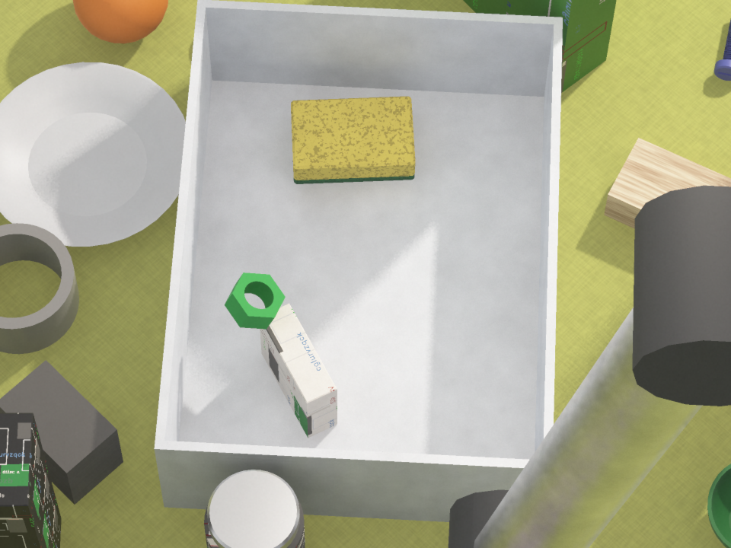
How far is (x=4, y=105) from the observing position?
87.26 inches

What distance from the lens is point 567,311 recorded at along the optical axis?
2.16m

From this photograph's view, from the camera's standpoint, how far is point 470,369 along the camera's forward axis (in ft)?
6.99

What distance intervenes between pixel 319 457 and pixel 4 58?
0.52 metres

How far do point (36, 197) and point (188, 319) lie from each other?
0.18 meters

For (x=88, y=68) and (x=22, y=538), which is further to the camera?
(x=88, y=68)

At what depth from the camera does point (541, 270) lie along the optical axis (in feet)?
7.00

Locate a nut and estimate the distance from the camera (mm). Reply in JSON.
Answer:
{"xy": [260, 289], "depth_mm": 2072}

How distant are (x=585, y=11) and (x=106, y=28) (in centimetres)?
40.7

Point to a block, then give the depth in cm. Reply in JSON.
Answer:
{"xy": [66, 431], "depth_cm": 203.6}

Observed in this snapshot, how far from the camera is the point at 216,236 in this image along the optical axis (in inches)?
85.99

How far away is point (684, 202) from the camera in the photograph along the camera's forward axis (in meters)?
1.43

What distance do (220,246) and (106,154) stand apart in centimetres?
13.1

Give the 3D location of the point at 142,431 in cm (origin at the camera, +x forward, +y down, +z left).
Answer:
(210.8, 12.7, 18.0)

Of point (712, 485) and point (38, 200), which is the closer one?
point (712, 485)

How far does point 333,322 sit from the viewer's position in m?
2.15

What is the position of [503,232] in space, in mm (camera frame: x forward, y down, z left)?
(2188, -35, -116)

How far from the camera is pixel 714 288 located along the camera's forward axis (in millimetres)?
1403

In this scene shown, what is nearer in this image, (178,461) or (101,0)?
(178,461)
